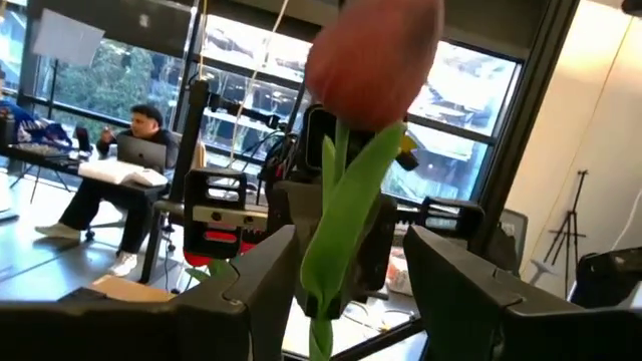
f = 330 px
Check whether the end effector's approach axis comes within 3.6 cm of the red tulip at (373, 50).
No.
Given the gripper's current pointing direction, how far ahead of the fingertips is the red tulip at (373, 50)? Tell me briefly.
Close to 0.6 cm.
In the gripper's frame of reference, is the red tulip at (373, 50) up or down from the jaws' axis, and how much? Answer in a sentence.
It's 6.0 cm up.
